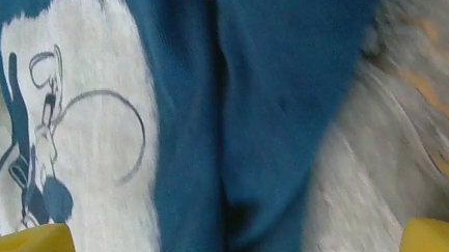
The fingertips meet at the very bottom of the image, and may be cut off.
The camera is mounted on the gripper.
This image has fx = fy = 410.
The blue t-shirt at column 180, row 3, left of the hand or right of it?
left

How far should the end effector advance along its axis to be level with the blue t-shirt, in inches? A rough figure will do. Don't use digits.
two inches

Which way, up or down in its own camera frame, should the end effector shift to point directly at the blue t-shirt?
up

